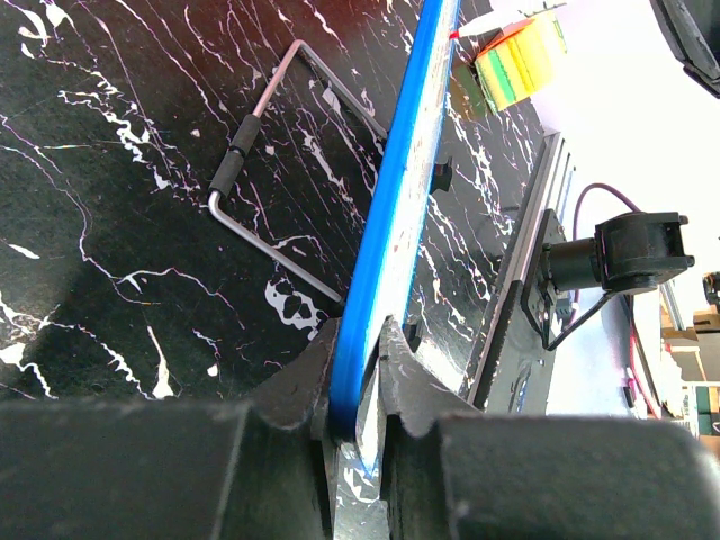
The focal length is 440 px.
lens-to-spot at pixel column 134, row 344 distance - 19 cm.
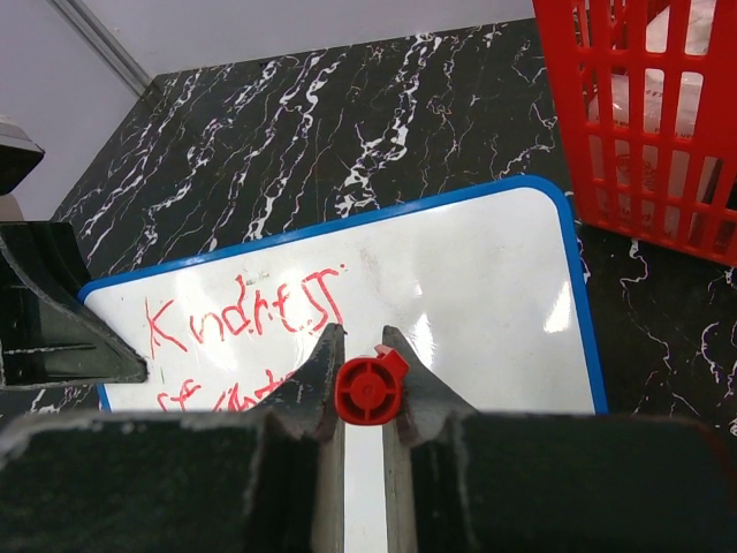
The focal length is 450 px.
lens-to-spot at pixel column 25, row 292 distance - 27 cm.
